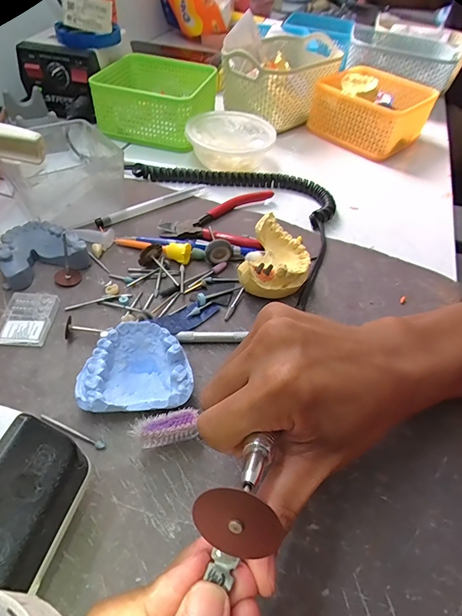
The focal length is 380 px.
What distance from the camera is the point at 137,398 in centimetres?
24.3

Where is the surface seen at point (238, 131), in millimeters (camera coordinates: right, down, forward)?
(9, -209, 453)

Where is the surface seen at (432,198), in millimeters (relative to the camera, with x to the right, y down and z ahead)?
(256, -140, 488)

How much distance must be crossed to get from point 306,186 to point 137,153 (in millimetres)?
221

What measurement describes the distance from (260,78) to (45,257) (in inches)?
13.71

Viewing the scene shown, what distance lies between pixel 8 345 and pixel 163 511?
0.160 meters

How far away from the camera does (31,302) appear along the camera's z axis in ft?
0.964

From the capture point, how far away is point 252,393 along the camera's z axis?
0.165 meters

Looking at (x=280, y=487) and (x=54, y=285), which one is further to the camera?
(x=54, y=285)

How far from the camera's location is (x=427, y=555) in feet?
0.677

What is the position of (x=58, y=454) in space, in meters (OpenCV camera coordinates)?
(-0.078, 0.066, 0.173)

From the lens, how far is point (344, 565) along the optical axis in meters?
0.200

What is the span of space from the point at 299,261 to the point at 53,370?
208 millimetres

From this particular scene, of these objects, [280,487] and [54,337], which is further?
[54,337]

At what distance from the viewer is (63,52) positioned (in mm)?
463

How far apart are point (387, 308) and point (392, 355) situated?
13.6 centimetres

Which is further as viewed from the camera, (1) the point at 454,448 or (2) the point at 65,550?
(1) the point at 454,448

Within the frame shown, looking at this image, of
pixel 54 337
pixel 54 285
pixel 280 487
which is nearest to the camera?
pixel 280 487

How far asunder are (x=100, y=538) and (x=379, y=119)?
0.515m

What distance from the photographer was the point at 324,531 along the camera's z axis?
0.689 feet

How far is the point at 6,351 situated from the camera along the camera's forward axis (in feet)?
0.882

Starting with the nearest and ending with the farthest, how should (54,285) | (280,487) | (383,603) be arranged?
(280,487) < (383,603) < (54,285)

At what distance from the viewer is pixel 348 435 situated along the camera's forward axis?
0.177 meters
